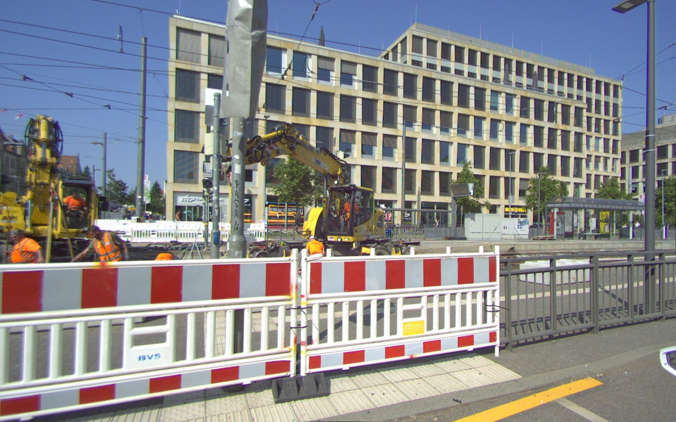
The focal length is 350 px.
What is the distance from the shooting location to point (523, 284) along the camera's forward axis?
25.0 feet

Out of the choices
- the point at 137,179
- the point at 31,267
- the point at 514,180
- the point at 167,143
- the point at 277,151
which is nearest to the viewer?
the point at 31,267

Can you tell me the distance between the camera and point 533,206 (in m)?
42.1

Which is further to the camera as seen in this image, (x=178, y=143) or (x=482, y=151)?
(x=482, y=151)

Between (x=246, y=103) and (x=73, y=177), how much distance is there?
479 inches

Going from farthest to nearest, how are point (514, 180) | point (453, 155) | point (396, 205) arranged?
1. point (514, 180)
2. point (453, 155)
3. point (396, 205)

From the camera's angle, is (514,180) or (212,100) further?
(514,180)

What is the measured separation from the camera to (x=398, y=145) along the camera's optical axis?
136ft

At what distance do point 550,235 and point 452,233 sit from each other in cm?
726

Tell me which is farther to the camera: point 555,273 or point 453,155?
point 453,155

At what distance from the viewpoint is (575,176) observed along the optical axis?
174ft

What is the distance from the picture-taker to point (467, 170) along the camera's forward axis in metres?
36.6

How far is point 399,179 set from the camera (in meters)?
35.8

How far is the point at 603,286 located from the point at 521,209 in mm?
39766

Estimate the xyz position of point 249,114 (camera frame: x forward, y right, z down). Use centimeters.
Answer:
(261, -68, -72)

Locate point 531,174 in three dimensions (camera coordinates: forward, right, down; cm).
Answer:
(4958, 2726, -539)

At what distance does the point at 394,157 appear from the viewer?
41393 mm

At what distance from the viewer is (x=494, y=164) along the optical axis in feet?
155

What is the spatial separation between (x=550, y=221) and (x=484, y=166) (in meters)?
23.1

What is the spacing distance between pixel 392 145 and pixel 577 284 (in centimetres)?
3496

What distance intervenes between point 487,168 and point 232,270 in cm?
4184

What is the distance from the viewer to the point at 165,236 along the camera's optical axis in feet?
56.5

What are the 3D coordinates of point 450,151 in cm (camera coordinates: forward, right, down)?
(4439, 1409, -762)
